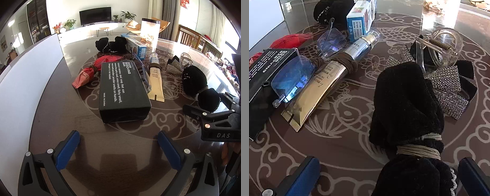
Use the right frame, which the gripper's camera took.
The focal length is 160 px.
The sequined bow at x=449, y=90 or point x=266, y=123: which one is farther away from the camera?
point x=266, y=123
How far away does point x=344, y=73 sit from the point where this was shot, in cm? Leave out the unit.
15.6
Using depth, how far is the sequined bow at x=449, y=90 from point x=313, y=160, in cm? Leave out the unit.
11.3
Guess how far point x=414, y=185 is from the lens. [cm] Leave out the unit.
5.9
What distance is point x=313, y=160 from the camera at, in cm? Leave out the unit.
9.8
